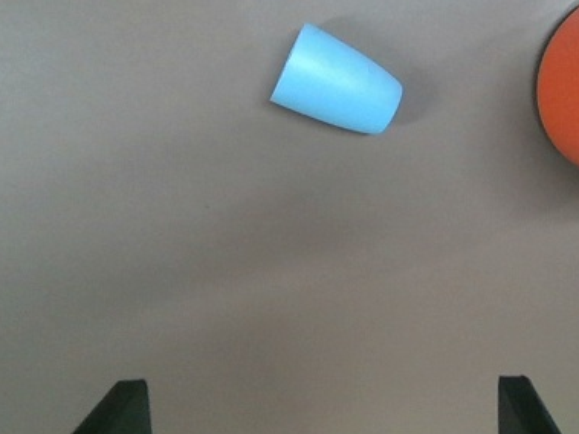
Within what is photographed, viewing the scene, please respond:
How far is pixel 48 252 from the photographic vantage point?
0.662 meters

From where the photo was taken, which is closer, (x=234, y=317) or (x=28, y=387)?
(x=234, y=317)

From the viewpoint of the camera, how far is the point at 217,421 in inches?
28.02

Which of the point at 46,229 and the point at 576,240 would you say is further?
the point at 46,229

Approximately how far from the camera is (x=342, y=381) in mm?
677

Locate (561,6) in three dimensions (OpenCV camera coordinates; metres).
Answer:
(0.255, -0.198, 0.516)

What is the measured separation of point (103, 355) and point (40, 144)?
24.2cm

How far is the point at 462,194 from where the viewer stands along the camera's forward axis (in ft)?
1.932

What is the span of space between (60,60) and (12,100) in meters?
0.065

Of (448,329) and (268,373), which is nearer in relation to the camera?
(448,329)

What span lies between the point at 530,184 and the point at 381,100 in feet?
0.622

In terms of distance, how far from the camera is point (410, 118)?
0.570 meters

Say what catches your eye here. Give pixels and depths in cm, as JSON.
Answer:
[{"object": "cup", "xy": [333, 81], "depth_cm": 50.5}]

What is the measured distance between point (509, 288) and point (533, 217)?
0.082m

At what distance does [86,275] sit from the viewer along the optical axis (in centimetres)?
66.6

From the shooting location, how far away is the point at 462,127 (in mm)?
567

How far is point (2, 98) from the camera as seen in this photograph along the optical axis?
611 millimetres

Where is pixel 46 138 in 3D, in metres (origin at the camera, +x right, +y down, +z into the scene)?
(-0.241, -0.080, 0.619)
